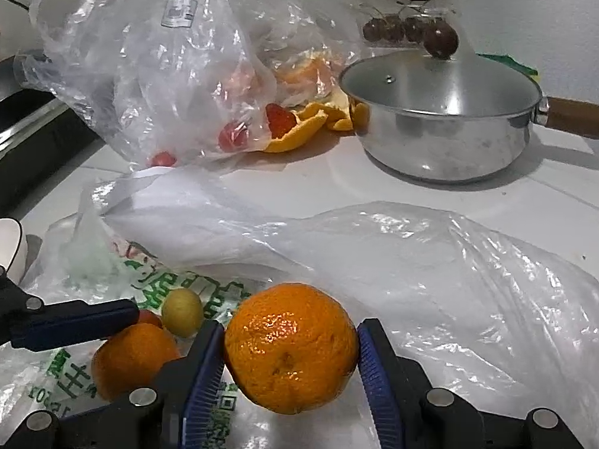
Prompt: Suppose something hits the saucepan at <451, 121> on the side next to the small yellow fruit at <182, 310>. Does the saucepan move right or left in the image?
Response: right

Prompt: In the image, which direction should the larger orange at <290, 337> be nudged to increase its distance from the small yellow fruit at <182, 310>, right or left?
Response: right

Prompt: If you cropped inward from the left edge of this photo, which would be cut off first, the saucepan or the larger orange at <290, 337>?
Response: the larger orange

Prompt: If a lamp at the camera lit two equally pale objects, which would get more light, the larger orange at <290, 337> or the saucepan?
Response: the larger orange

